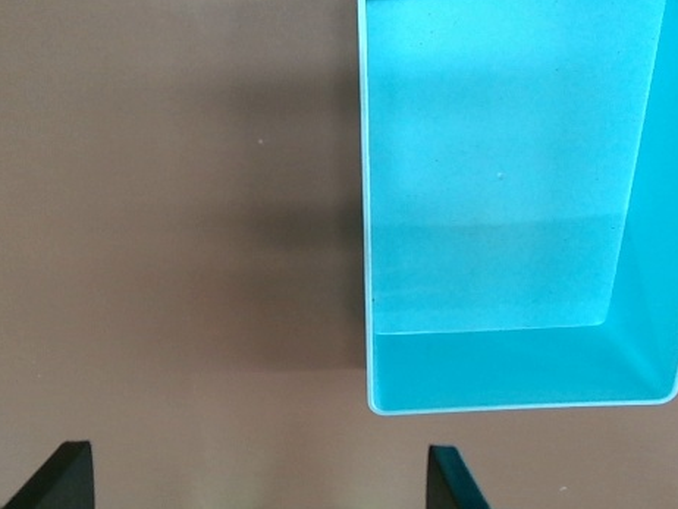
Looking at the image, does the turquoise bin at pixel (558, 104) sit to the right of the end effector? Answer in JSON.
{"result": true}

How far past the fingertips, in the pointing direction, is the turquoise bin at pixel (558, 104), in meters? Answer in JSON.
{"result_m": 0.295}

